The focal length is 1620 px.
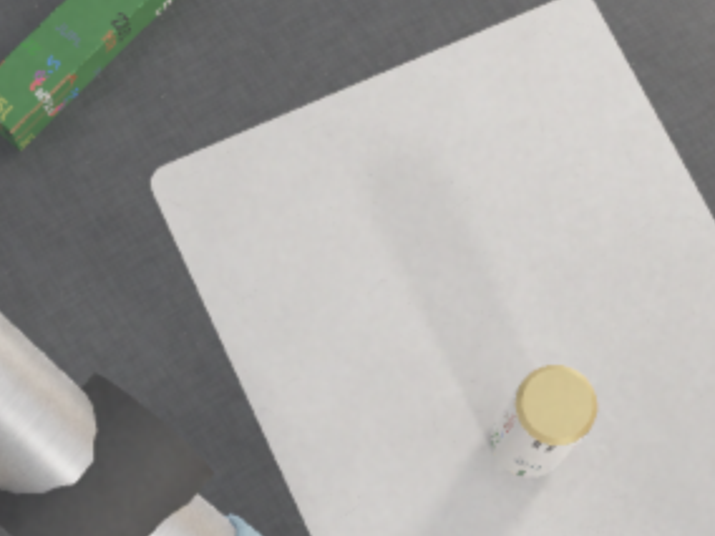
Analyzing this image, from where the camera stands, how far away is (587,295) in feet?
3.925

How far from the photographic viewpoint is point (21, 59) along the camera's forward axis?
1.192 m

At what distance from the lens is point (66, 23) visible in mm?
1201

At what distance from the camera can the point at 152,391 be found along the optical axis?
1.163 meters

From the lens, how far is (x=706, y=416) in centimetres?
117.4

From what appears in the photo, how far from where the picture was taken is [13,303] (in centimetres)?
117.8

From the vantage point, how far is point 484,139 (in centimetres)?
122.8
